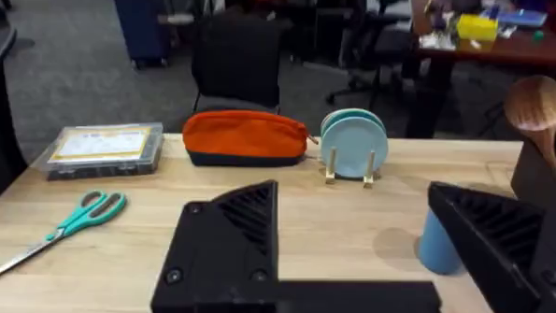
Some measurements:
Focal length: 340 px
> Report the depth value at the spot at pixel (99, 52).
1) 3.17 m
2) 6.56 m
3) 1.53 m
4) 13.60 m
1) 3.17 m
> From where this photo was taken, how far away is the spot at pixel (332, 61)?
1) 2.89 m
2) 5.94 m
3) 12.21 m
1) 2.89 m
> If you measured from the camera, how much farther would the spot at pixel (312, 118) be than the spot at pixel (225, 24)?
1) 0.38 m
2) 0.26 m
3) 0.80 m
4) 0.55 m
3) 0.80 m
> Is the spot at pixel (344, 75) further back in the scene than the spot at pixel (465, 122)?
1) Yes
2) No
1) Yes
